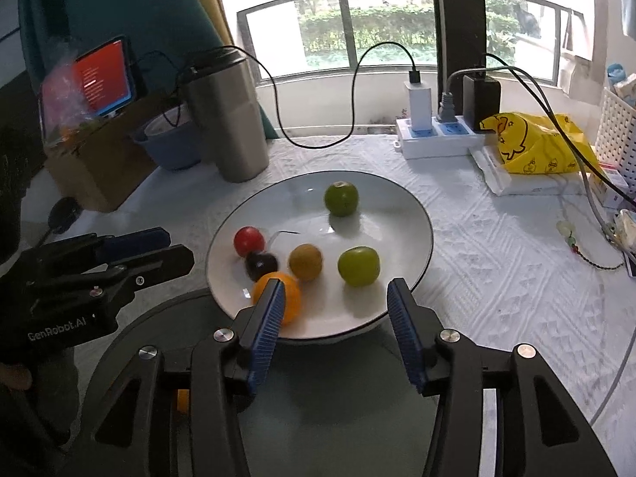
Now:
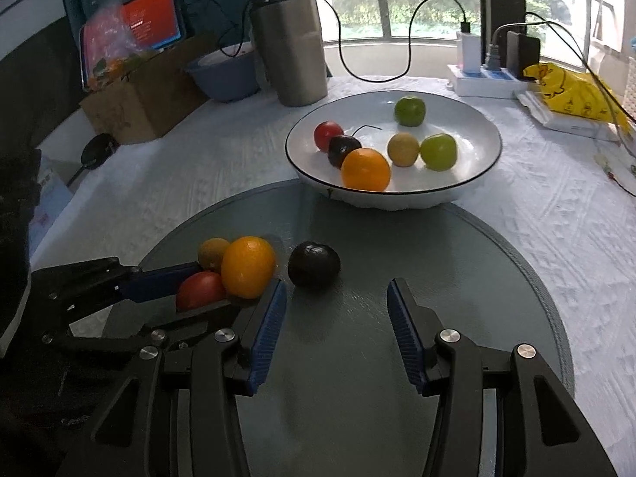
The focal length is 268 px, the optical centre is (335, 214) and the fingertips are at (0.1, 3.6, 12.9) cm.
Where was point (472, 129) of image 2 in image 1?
[404, 224]
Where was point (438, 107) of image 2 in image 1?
[371, 194]
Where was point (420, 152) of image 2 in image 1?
[338, 269]
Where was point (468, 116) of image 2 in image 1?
[401, 206]
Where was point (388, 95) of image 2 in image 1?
[320, 178]
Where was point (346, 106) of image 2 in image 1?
[275, 197]
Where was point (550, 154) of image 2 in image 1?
[502, 234]
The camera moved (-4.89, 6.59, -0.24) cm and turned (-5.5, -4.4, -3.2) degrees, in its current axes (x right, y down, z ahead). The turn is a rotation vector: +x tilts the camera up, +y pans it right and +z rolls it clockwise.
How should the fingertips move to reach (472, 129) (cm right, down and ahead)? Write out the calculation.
Same point in image 1: (404, 224)
Lens distortion: too large to triangulate
Depth ≈ 20.8 cm
Right of the camera ≈ 12.2 cm
Down from the camera ≈ -7.6 cm
Offset = (right, down, depth) − fingertips = (12.2, -7.6, 20.8) − (0.1, 3.6, 12.9) = (12.1, -11.2, 7.9) cm
Is that point where the fingertips would close? no
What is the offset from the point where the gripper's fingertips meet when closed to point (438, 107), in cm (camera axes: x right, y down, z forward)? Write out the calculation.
Same point in image 1: (371, 194)
Lens distortion: too large to triangulate
Depth ≈ 24.2 cm
Right of the camera ≈ 10.5 cm
Down from the camera ≈ -10.8 cm
Offset = (right, down, depth) − fingertips = (10.5, -10.8, 24.2) − (0.1, 3.6, 12.9) = (10.4, -14.4, 11.3) cm
Is that point where the fingertips would close? no
